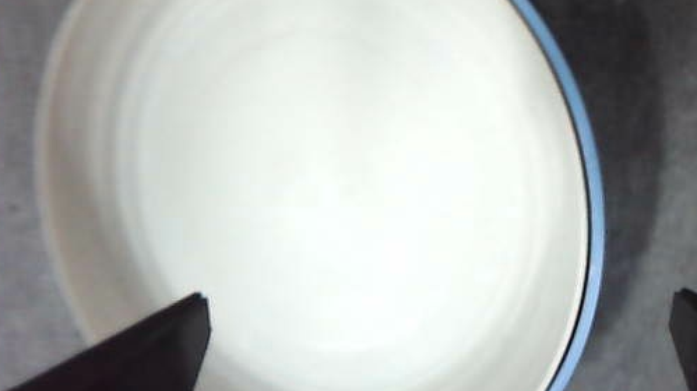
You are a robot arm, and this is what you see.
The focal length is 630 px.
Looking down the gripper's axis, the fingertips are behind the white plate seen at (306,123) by 12 centimetres.
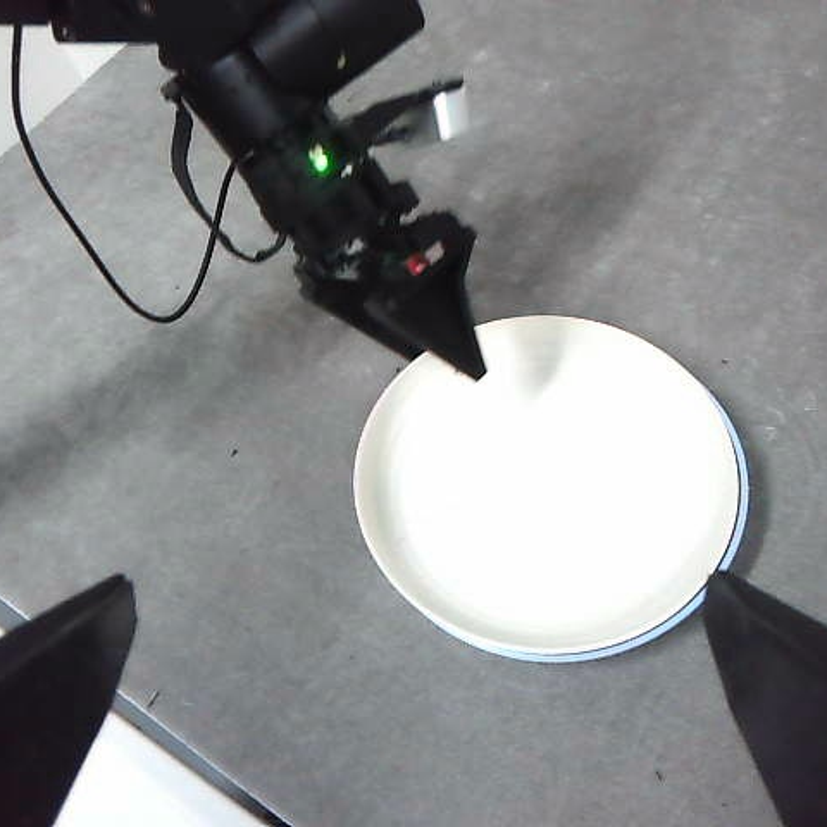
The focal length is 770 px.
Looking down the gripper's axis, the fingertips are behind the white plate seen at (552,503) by 28 centimetres.
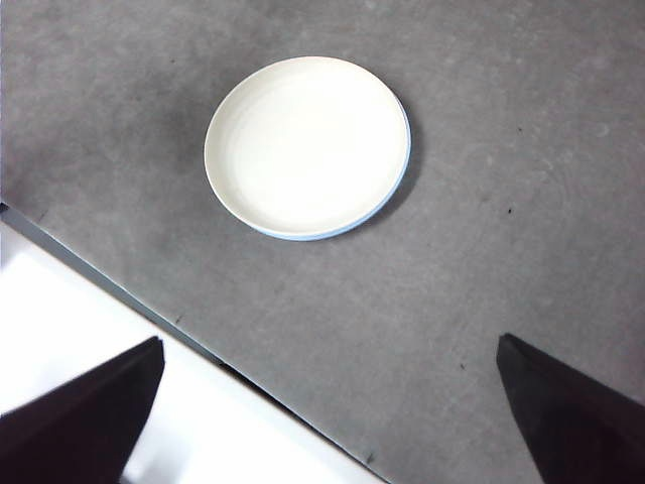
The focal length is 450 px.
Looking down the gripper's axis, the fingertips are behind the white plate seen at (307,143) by 37 centimetres.
